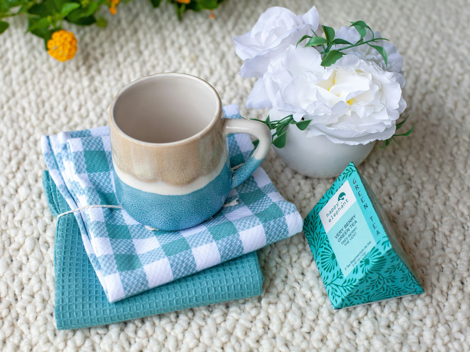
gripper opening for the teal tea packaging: 2.6 inches.
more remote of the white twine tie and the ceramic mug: The white twine tie.
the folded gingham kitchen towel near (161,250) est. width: 7.5 inches.
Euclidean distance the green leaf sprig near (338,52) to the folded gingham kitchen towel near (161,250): 8.3 inches.
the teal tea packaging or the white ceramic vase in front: The teal tea packaging.
